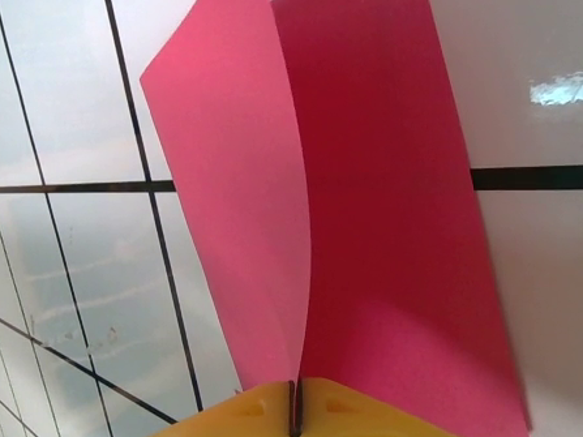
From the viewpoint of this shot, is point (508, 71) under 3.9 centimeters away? no
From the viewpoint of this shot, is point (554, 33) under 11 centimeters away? yes
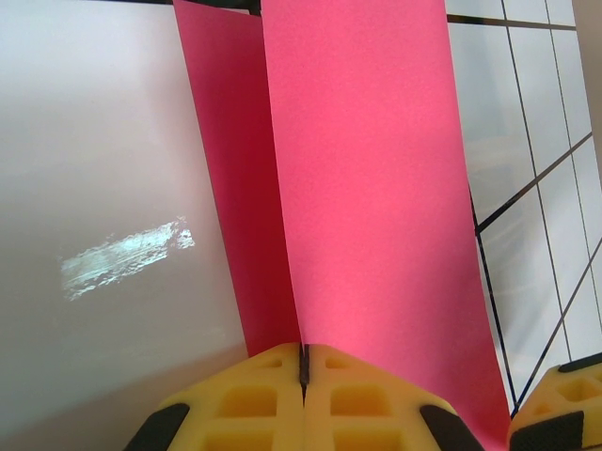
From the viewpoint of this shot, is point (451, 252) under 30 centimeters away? yes
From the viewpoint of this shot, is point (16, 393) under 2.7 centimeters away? no
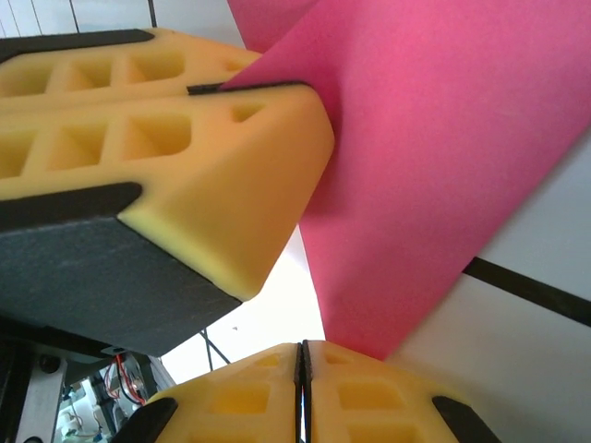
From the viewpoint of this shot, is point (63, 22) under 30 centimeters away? yes
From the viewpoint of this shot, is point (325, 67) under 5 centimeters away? no
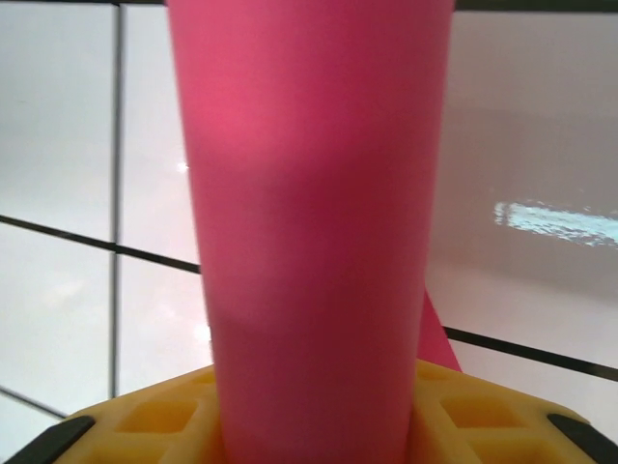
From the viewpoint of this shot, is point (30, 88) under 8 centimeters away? no
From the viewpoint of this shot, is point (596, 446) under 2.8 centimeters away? no
